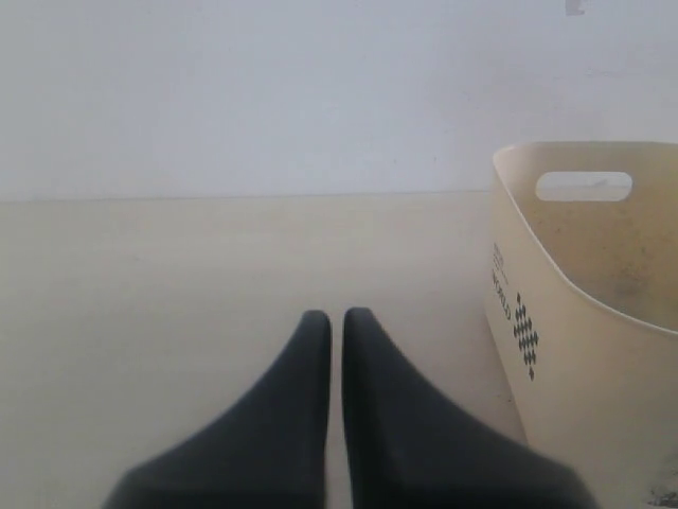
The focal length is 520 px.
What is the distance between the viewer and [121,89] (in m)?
0.627

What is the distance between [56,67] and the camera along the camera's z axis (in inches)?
24.08

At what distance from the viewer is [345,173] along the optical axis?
0.683 meters

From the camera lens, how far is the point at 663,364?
22.0 centimetres

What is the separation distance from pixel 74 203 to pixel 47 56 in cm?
18.4

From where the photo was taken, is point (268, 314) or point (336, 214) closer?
point (268, 314)

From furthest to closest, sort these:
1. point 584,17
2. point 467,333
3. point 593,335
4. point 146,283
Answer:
point 584,17 > point 146,283 > point 467,333 > point 593,335

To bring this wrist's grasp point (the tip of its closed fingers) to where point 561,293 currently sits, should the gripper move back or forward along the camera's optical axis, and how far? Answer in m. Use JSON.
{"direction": "forward", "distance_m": 0.149}

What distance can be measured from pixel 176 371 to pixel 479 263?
31.4 centimetres

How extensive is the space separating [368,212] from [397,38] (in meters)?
0.206

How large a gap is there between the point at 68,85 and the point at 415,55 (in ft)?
1.349

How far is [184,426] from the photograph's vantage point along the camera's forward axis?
0.364 meters

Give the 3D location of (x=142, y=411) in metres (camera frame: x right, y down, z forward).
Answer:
(-0.139, 0.130, 0.377)

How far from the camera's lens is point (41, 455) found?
1.140ft

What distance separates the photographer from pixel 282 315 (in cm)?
46.6

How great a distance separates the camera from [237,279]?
1.708ft

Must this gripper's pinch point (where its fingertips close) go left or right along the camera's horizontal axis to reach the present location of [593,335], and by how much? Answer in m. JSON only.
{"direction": "right", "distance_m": 0.118}

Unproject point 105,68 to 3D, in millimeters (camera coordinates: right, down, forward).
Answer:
(-270, -189, 614)

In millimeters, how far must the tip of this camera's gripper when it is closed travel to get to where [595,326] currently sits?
169

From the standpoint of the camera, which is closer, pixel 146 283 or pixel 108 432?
pixel 108 432

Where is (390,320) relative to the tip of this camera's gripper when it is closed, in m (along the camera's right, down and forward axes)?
(0.045, 0.047, 0.336)

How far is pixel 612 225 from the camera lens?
0.457 meters

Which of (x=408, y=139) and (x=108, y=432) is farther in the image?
(x=408, y=139)

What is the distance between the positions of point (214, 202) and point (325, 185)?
0.488ft

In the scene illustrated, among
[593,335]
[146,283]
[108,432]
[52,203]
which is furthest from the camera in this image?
[52,203]

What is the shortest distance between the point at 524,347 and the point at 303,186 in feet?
1.355

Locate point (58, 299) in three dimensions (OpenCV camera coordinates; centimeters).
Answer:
(-26.3, 6.5, 49.8)
